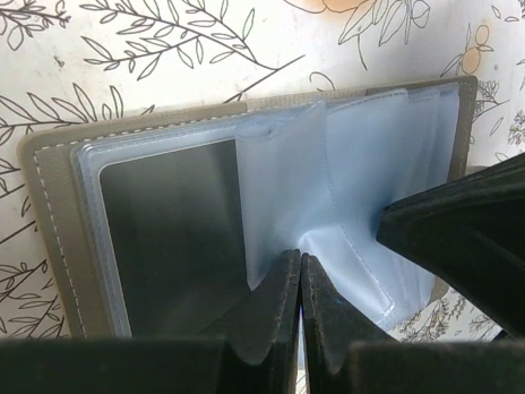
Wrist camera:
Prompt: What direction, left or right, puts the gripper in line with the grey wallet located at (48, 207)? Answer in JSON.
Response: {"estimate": "left"}

